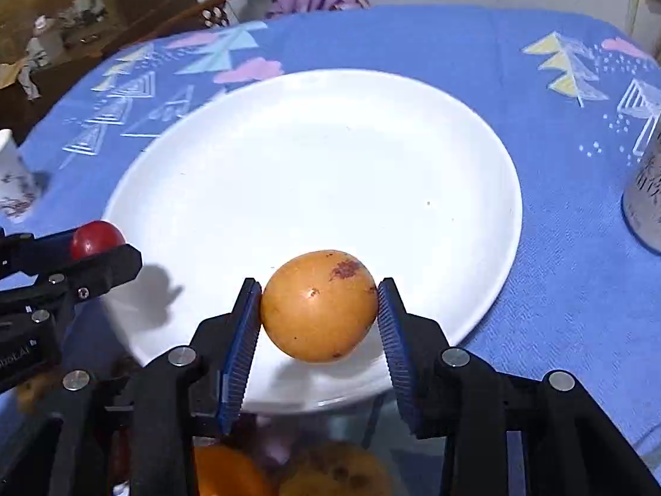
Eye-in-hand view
(1) A lid slides in horizontally and hides the red tomato at pixel [96, 237] only after hiding the tan-orange fruit at pixel [319, 301]. From which side of the image does it enter: left or right?
Solution: right
(2) If the arm must approach the red tomato at pixel [96, 237] from the side without crossing over the tan-orange fruit at pixel [319, 301] in the image, should it come from the right or left?
Solution: left
(3) In the OpenGL convention, where the camera looks down the negative z axis, which object has the more negative z value, the red tomato at pixel [96, 237] or the tan-orange fruit at pixel [319, 301]?
Solution: the red tomato
